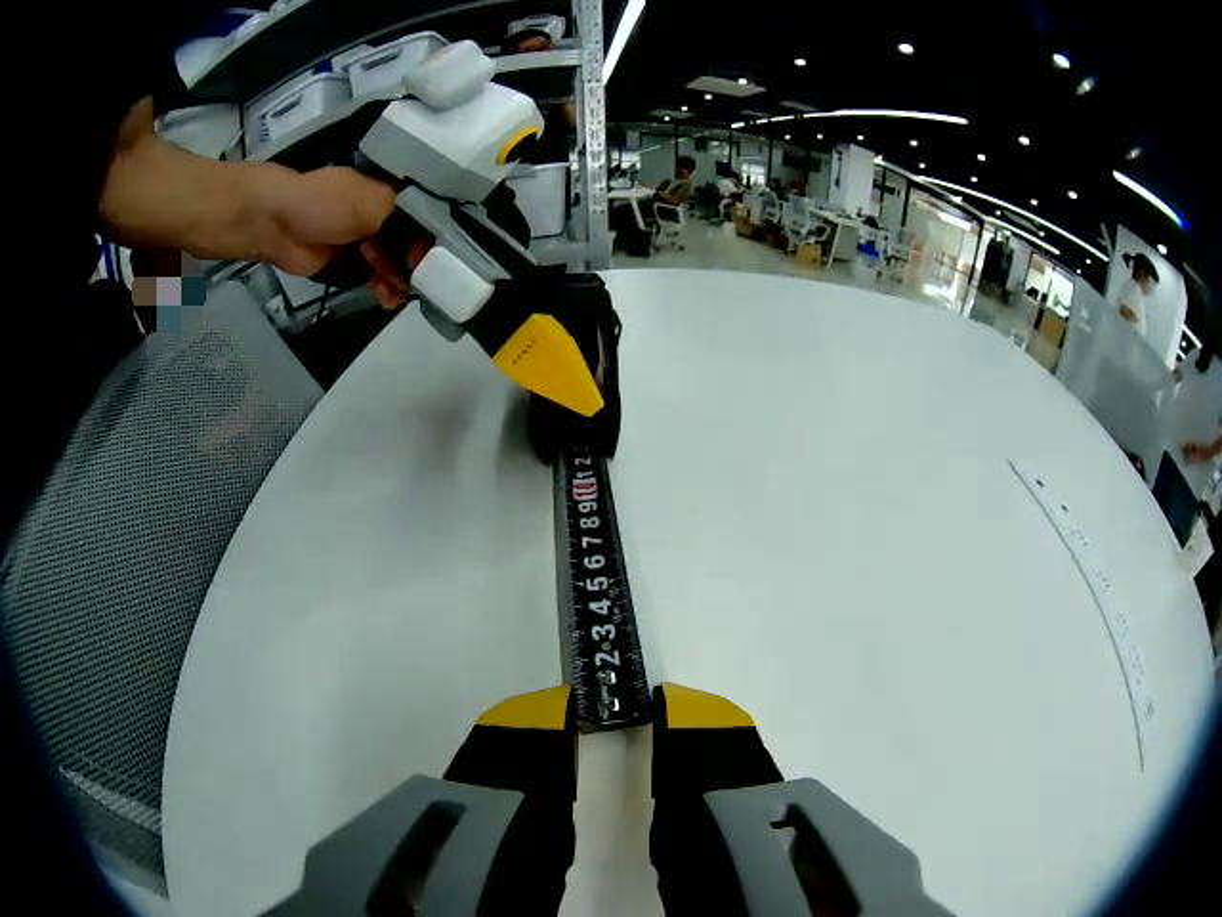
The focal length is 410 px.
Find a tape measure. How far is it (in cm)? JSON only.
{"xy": [604, 663], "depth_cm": 11.5}
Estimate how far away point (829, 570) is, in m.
0.160
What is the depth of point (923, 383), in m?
0.291
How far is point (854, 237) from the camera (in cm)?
335.7
